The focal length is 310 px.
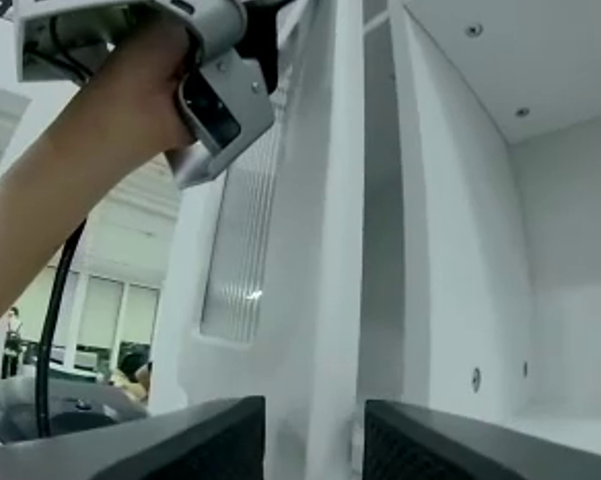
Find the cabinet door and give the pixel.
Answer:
(332, 252)

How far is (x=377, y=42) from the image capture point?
0.244 m

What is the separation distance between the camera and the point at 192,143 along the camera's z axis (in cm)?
18.0

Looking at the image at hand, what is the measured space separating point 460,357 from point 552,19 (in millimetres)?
274

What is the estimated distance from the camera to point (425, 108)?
177 mm

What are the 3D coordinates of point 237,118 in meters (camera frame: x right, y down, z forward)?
(-0.034, -0.065, 0.161)

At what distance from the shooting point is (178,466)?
0.063 metres

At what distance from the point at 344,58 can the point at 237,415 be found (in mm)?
161

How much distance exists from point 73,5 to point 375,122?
0.311 m

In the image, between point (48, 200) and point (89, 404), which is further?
point (89, 404)

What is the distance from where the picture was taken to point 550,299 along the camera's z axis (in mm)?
261

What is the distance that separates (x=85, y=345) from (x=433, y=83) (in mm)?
6542

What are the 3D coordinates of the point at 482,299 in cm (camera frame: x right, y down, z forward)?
(11.7, 3.8, 18.0)

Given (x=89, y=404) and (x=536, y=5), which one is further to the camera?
(x=89, y=404)

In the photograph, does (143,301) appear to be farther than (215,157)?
Yes

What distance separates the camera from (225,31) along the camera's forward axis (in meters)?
0.135

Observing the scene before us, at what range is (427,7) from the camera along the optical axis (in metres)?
0.205

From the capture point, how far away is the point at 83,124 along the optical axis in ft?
0.440
